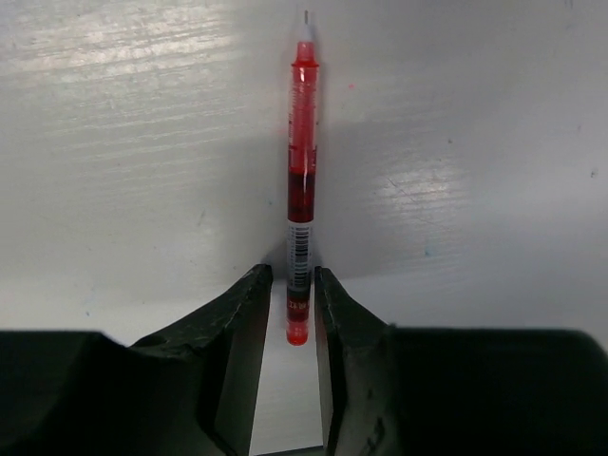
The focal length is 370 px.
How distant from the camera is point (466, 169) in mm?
135

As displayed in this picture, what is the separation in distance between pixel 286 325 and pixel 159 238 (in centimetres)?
6.4

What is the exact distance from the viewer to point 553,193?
0.464 ft

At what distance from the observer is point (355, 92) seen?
12.1 centimetres

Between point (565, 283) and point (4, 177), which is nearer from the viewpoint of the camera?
point (4, 177)

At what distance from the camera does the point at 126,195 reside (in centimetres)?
13.2

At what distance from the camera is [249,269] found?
14.8 centimetres

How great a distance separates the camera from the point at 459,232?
5.76 inches

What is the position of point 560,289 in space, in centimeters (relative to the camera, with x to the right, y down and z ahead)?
(11.3, 2.5, 16.2)

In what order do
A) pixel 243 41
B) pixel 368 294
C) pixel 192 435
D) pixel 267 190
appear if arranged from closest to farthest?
pixel 192 435
pixel 243 41
pixel 267 190
pixel 368 294

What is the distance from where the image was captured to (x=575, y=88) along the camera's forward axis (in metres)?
0.125

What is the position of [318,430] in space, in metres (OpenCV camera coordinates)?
(0.008, 0.105, 0.195)

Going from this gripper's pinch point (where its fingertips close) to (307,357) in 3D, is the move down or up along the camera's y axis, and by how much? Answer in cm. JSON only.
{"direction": "down", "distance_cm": 4.1}

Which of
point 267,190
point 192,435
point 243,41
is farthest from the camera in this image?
point 267,190

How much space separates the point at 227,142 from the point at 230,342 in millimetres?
69

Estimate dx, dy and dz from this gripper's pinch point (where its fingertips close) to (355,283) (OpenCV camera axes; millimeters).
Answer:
(27, 5, 5)

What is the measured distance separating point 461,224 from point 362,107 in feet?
0.199

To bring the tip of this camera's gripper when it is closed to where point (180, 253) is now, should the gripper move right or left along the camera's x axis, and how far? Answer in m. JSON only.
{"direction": "left", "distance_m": 0.041}

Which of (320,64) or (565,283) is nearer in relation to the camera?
(320,64)

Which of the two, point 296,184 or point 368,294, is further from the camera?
point 368,294

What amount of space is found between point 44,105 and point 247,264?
8.6cm

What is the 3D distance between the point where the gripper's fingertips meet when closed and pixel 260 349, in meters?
0.031

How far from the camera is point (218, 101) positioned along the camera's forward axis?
12.0 centimetres

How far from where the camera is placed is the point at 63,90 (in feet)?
0.379

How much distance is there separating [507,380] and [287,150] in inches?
4.22

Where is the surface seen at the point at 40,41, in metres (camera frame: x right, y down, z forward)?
(-0.078, -0.056, 0.109)

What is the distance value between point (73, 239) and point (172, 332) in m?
0.085
